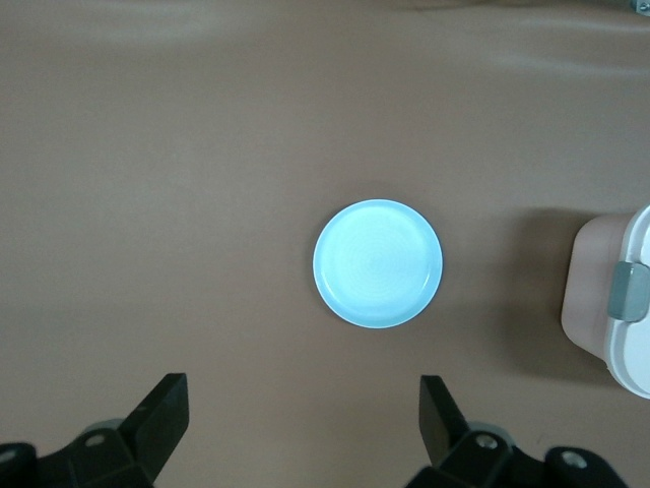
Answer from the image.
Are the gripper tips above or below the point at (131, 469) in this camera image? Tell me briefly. The gripper tips appear above the point at (131, 469) in the camera image.
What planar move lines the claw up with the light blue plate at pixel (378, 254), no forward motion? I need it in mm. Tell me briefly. Translate 83 mm to the right and 16 mm up.
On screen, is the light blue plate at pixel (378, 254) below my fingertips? No.
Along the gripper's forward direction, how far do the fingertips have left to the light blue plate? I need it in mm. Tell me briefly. Close to 420 mm.
